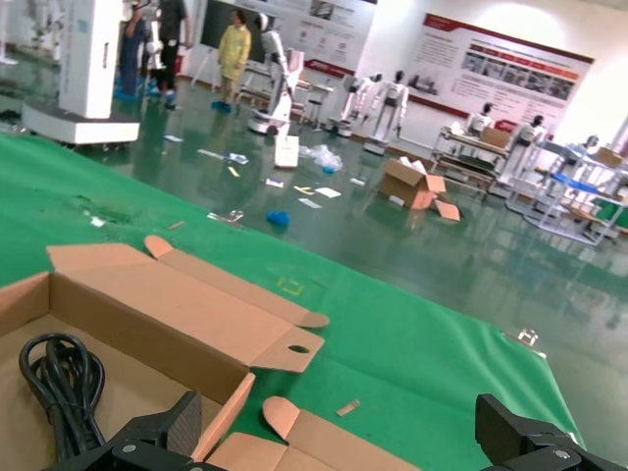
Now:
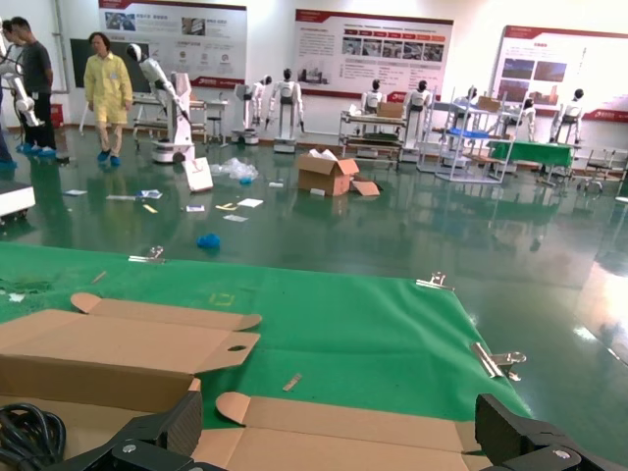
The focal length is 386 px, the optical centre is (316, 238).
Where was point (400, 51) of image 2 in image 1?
[524, 79]
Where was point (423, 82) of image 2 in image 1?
[539, 118]
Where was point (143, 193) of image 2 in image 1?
[231, 156]
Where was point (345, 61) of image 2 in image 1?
[462, 76]
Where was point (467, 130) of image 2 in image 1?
[574, 179]
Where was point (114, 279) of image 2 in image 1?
[189, 231]
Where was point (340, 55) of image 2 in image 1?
[457, 69]
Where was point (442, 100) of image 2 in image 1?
[554, 141]
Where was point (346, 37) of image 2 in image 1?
[470, 53]
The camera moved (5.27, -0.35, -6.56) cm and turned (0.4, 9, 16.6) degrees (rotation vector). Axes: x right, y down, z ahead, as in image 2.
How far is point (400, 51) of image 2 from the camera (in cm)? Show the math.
In image 1: (524, 79)
Lens distortion: small
Corrected for the turn = (524, 79) rotated by (-0.4, -9, -16.6) degrees = (403, 50)
Parallax in x = 403 - 400 = 3 px, too small to triangulate
Depth by eye ≈ 678.4 cm
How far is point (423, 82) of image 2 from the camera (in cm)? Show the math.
In image 1: (539, 118)
Lens distortion: small
Corrected for the turn = (539, 118) rotated by (-0.4, -9, -16.6) degrees = (426, 82)
Parallax in x = 426 - 423 = 3 px, too small to triangulate
Depth by eye ≈ 681.6 cm
